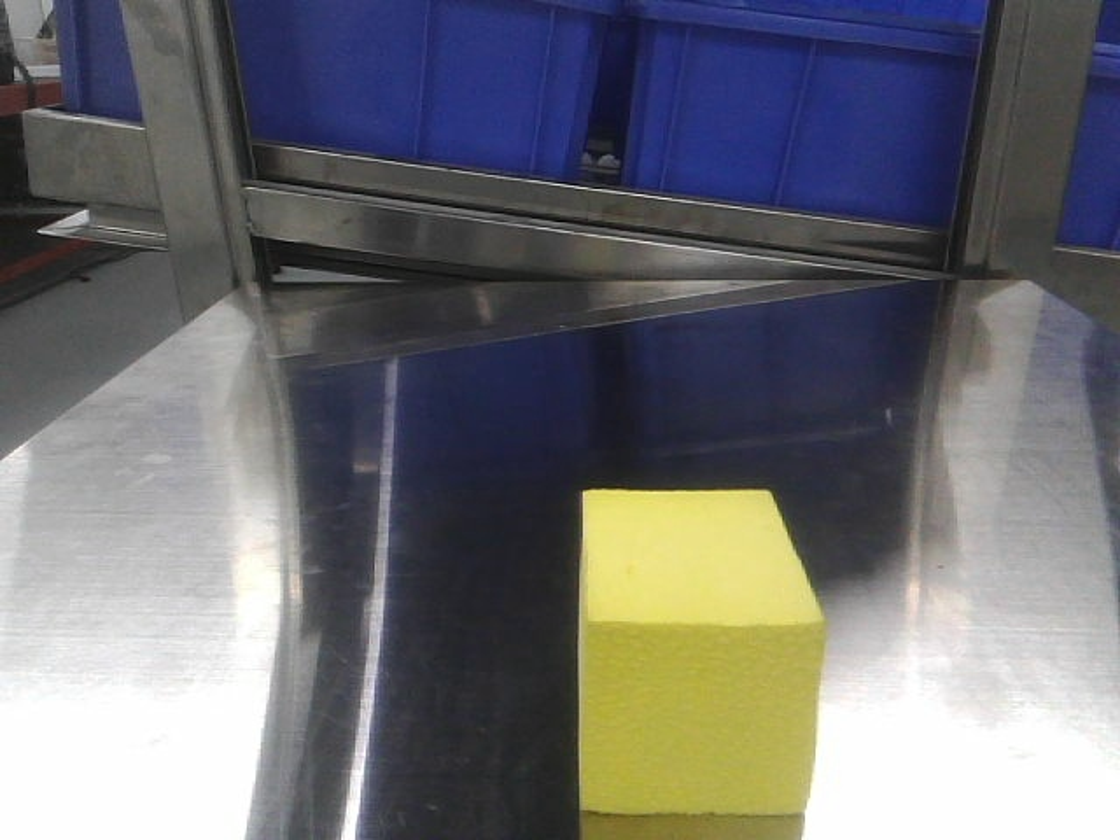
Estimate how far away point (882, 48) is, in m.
0.68
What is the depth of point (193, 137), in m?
0.66
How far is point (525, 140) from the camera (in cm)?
73.5
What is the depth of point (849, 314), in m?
0.78
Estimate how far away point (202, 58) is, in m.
0.64
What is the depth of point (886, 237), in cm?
72.3
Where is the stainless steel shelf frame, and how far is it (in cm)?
(336, 258), 76.9 cm
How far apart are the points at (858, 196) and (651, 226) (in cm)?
18.3
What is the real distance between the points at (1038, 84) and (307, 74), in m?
0.57
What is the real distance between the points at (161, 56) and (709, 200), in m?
0.44
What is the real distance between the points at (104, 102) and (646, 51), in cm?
47.2
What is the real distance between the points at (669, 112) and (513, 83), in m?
0.13
